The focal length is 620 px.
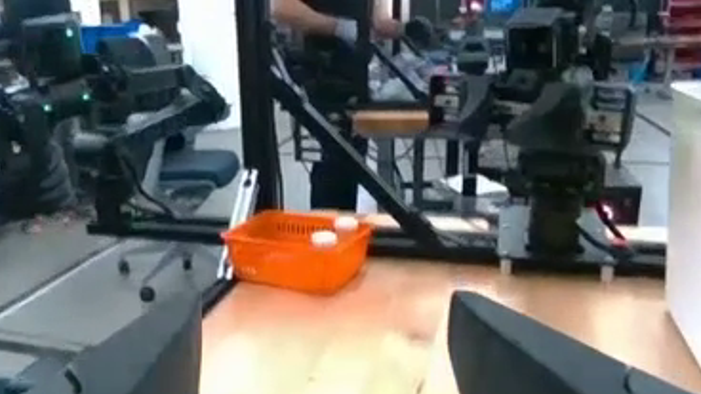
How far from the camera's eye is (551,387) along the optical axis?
0.078 metres

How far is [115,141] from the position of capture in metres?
0.835

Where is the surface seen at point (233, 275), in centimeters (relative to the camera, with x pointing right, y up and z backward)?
(-13.8, -9.2, -71.3)

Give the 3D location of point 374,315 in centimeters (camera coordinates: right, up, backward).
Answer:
(2.2, -11.9, -62.8)

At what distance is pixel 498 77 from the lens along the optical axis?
0.611 meters

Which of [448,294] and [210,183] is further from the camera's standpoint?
[210,183]

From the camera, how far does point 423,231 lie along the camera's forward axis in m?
0.773

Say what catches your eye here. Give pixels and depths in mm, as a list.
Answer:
- orange basket [298, 248]: 664 mm

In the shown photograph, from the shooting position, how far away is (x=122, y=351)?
2.99 inches

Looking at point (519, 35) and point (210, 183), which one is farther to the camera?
point (210, 183)

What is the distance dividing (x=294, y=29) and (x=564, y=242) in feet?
4.904

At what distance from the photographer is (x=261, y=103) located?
771mm

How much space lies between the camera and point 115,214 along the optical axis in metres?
0.865

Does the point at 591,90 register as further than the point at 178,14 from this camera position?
No

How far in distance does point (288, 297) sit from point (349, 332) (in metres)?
0.103

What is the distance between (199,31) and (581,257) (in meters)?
4.510

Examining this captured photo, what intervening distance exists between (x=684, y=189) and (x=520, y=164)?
0.162 m

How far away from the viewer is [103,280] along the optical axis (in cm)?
272.4
